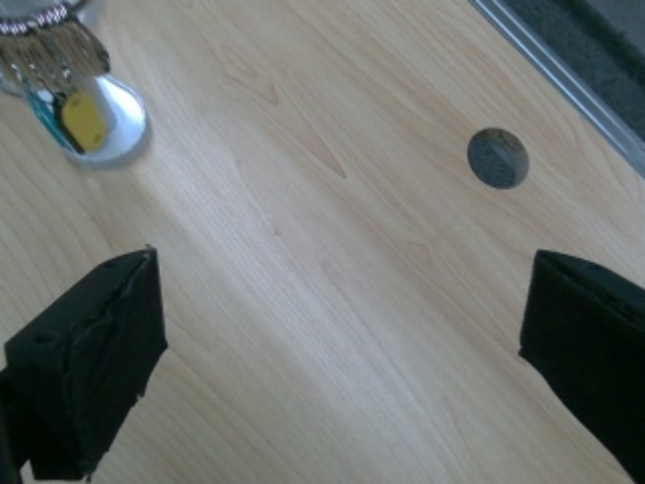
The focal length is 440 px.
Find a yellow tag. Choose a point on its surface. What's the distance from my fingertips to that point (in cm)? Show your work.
Where the fingertips would meet: pixel (338, 267), depth ≈ 11.2 cm
Yellow tag: pixel (79, 115), depth ≈ 23.4 cm
Forward = object depth - fingertip depth = 23.4 - 11.2 = 12.2 cm
Right of the fingertips ≈ -12.9 cm
Down from the fingertips ≈ -7.4 cm
Straight-line distance = √(forward² + right² + down²) = √(12.2² + (-12.9)² + (-7.4)²) = 19.2 cm
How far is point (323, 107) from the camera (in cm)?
31.8
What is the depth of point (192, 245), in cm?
28.0
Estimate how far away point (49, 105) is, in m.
0.220
